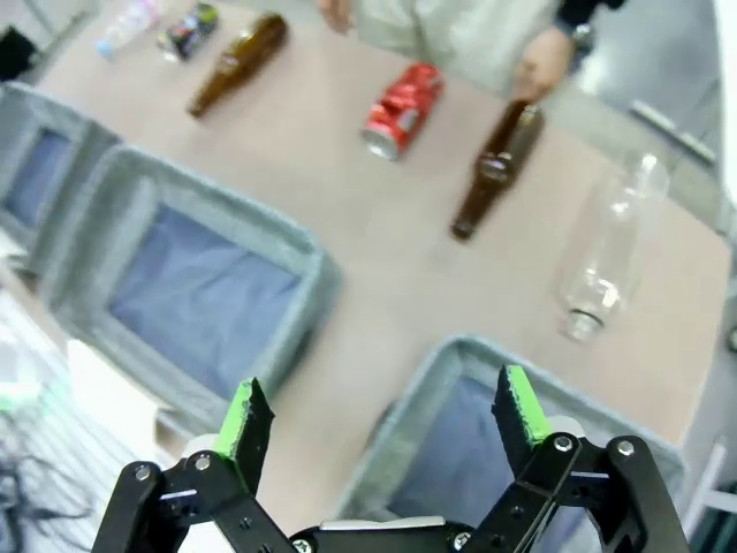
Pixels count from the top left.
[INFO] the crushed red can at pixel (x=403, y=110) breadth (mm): 59
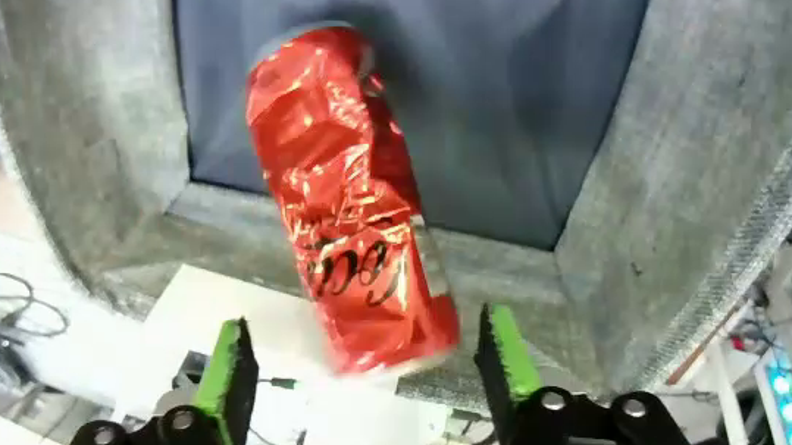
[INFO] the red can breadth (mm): 55
